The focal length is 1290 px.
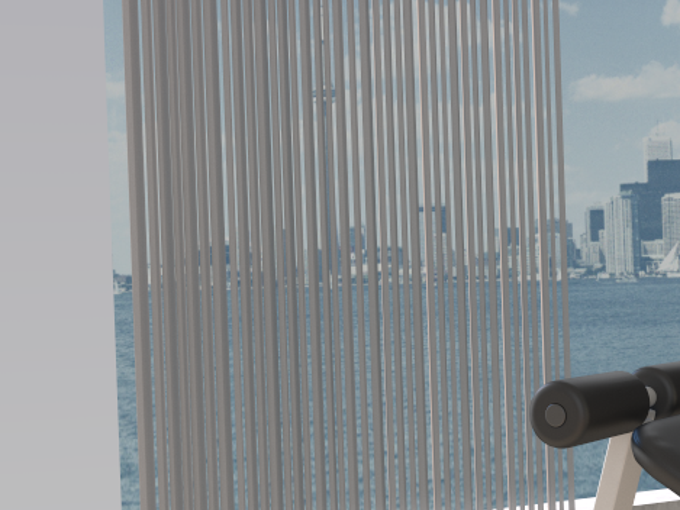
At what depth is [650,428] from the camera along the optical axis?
5.01 feet

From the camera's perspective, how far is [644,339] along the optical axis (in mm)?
31680

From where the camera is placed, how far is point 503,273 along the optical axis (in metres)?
3.20

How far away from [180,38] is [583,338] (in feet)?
97.9

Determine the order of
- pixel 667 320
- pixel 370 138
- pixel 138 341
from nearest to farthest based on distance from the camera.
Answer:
pixel 138 341 < pixel 370 138 < pixel 667 320

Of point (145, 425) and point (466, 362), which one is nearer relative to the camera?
point (145, 425)

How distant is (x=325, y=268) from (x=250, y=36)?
56 cm

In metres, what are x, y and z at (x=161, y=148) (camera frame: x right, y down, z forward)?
(-0.39, -0.23, 2.92)

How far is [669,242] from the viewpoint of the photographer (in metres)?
31.6

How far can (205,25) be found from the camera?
9.73 feet

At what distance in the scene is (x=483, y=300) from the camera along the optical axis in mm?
3175

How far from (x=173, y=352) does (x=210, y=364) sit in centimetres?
9

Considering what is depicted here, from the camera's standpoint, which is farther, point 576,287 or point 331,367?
point 576,287

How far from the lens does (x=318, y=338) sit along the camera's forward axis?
9.98 ft

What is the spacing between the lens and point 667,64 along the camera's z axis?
31.8m

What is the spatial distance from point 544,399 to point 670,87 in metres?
31.6

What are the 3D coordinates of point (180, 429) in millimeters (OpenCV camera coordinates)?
(-357, 396, 2954)

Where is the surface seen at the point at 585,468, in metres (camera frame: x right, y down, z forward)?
(6.16, 5.40, 31.84)

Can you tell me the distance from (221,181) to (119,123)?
31719 millimetres

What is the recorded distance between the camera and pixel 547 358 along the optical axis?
3.23 m

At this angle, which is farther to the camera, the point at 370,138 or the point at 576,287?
the point at 576,287

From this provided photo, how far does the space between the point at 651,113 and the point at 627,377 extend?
103 feet

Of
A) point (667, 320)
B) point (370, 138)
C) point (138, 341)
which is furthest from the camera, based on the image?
point (667, 320)
